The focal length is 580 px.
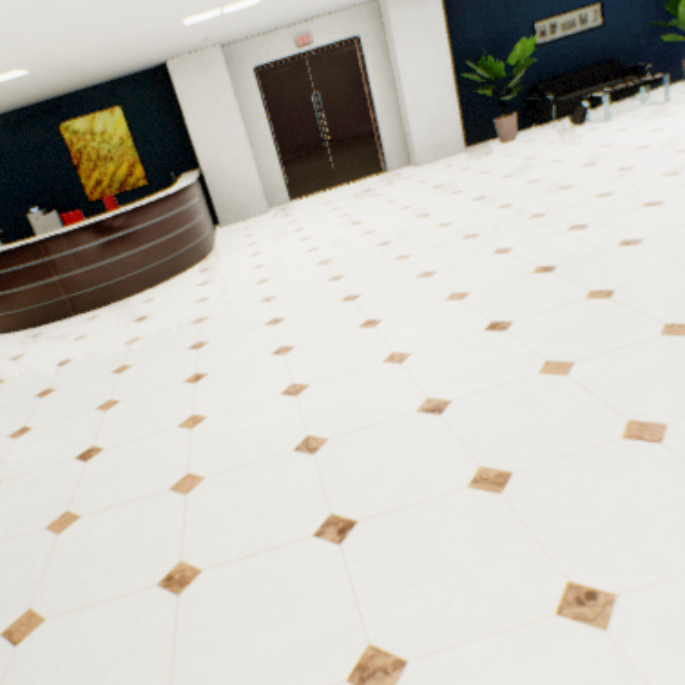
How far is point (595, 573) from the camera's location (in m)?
2.17

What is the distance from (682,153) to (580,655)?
7006 millimetres

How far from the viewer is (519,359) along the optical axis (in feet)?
12.1

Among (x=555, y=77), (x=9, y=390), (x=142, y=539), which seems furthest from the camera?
(x=555, y=77)

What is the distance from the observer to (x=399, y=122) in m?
11.5

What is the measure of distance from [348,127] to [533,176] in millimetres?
4573

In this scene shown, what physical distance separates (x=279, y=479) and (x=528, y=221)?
4369 mm

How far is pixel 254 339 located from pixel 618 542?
3.47m

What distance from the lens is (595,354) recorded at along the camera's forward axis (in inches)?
140

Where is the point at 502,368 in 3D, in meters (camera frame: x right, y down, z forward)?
(0.96, 0.16, 3.65)

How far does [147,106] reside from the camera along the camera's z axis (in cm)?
1043

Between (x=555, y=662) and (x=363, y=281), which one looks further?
(x=363, y=281)

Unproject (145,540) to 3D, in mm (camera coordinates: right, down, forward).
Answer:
(-1020, 1023, 2899)

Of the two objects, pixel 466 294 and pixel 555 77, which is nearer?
pixel 466 294

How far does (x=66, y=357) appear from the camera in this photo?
19.7 feet

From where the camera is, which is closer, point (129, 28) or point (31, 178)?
point (129, 28)

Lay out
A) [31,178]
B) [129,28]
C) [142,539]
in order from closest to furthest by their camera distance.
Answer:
[142,539] → [129,28] → [31,178]

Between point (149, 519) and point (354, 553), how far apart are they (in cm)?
123

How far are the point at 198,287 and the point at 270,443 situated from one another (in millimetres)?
4293

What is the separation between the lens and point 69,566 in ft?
9.34

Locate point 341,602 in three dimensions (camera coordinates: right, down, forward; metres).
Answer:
(-0.01, 1.03, 2.29)

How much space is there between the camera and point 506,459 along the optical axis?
2862 millimetres

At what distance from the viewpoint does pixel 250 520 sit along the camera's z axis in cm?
286
